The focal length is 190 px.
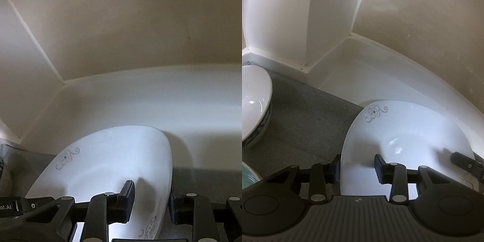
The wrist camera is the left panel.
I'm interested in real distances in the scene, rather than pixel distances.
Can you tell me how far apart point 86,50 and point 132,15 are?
0.327 feet

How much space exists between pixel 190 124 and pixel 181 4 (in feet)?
0.463

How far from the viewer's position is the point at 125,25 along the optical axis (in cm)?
22.9

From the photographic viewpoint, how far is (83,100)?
35.3 cm

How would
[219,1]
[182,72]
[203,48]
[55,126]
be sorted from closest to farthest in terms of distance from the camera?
1. [219,1]
2. [203,48]
3. [182,72]
4. [55,126]

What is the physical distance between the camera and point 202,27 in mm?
187

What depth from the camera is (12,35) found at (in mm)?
272

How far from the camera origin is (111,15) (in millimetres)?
226

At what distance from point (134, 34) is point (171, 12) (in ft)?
0.193

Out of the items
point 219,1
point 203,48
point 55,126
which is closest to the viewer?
point 219,1

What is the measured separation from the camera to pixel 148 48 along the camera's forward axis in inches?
9.56

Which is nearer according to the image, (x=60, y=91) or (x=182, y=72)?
(x=182, y=72)

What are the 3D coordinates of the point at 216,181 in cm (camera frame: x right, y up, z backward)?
(8.8, -5.6, -16.2)

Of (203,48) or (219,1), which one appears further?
(203,48)

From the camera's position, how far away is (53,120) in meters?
0.348

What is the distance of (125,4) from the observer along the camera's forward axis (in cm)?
20.5

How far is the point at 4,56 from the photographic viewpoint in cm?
26.8

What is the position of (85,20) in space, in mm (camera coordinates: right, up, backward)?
(-54, 139, -246)

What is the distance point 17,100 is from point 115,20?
200mm

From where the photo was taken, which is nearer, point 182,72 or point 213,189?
point 213,189

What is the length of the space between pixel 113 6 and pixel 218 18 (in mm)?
122

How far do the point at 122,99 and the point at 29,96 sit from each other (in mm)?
164

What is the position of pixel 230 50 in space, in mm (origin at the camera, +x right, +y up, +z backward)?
(121, 85, -190)
